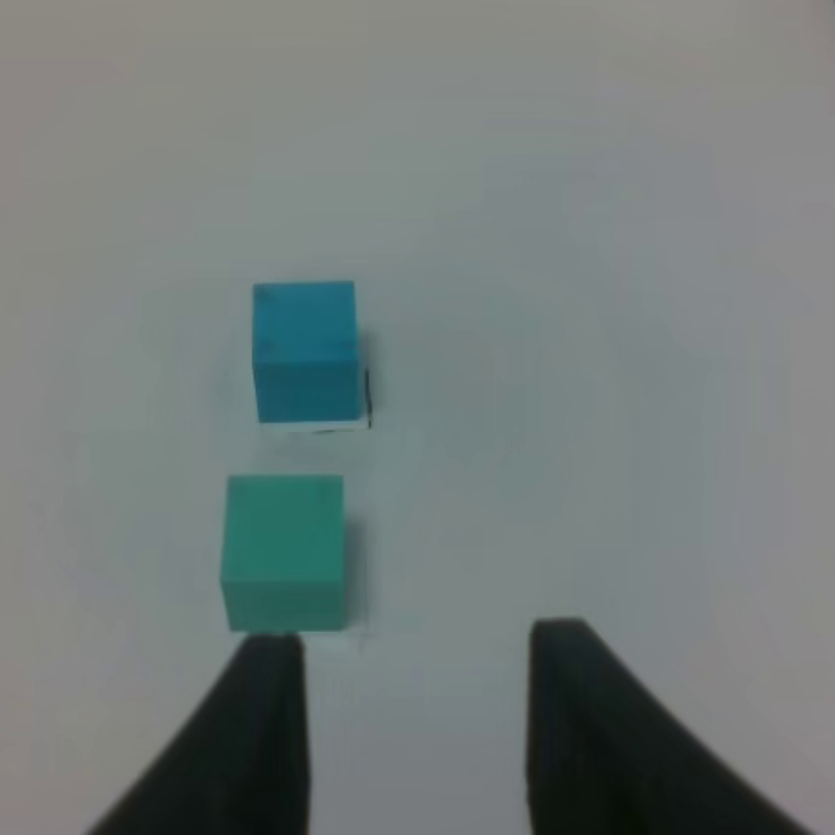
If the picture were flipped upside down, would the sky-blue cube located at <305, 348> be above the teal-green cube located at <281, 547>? no
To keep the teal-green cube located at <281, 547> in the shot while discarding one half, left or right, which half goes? right
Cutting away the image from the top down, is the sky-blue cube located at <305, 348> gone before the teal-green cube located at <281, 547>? yes
